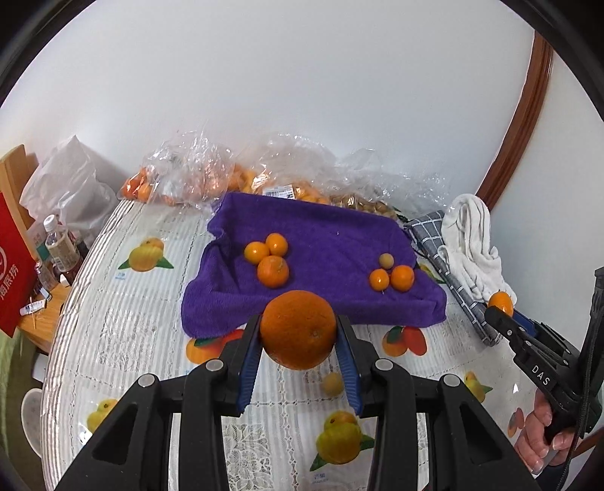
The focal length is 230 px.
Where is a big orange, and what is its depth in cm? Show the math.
Location: (298, 321)
Endpoints: (260, 330), (336, 330)
Span in pixels = 336 - 260 = 76 px
Real span ≈ 3.6 cm
Distance from the camera = focal length * real span / span in pixels = 230 * 3.6 / 76 = 10.9 cm
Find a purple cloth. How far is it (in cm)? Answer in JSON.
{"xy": [336, 246], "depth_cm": 39.0}
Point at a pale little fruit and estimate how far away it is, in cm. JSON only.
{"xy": [332, 384], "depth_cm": 23.6}
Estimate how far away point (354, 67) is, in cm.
33.0
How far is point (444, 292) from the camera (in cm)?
32.8
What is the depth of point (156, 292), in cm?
25.6
